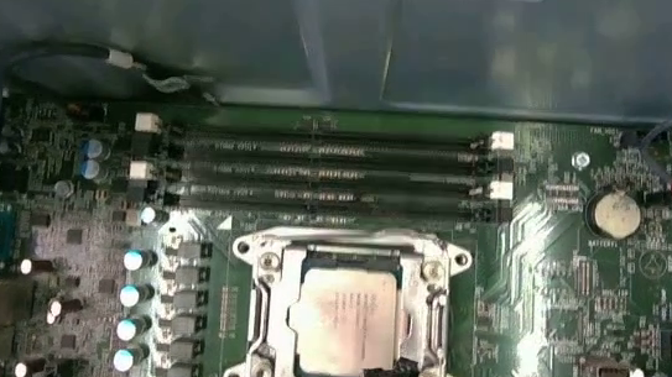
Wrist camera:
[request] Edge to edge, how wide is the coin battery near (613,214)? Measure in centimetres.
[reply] About 2.3 cm
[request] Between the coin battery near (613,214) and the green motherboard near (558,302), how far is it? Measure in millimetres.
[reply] About 45 mm
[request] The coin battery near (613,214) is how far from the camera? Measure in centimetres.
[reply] About 21.1 cm
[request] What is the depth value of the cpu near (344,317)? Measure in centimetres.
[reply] About 20.3 cm
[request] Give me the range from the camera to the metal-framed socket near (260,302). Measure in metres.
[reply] About 0.206 m
